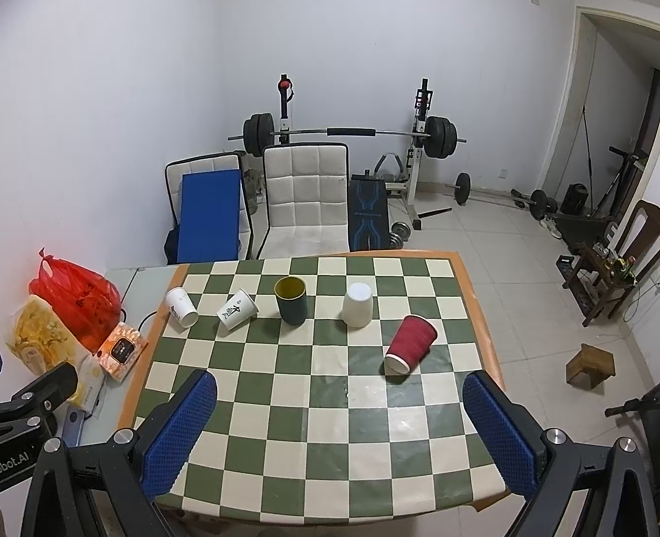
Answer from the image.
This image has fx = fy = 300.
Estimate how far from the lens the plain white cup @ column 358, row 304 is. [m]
I'd estimate 0.668 metres.
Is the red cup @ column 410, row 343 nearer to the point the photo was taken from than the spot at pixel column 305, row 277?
Yes.
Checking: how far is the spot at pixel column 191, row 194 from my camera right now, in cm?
130.1 centimetres or so.
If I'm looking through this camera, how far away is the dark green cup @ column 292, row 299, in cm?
Looks like 64.8 centimetres.
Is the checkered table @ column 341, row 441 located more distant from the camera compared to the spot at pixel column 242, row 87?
No.
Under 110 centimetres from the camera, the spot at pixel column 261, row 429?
Yes.
